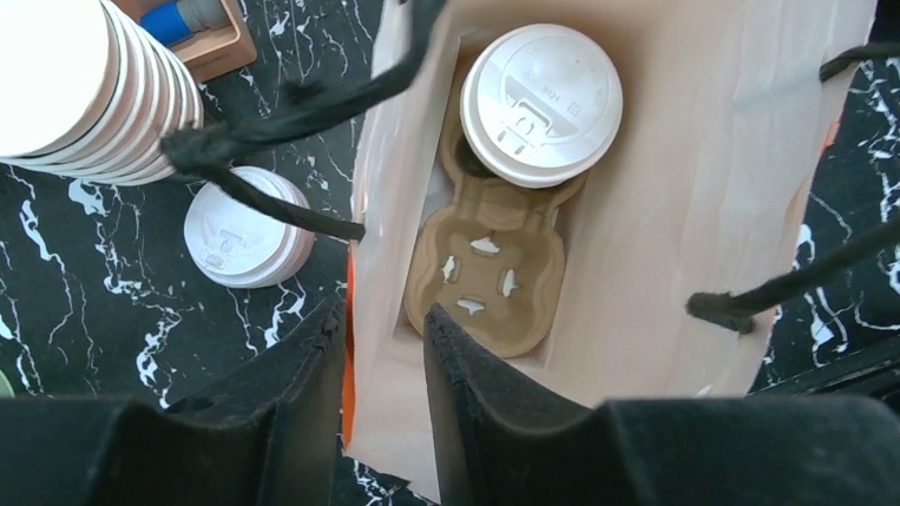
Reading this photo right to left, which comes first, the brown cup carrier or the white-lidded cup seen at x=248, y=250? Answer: the brown cup carrier
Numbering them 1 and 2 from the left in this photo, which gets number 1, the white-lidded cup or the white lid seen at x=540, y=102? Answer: the white-lidded cup
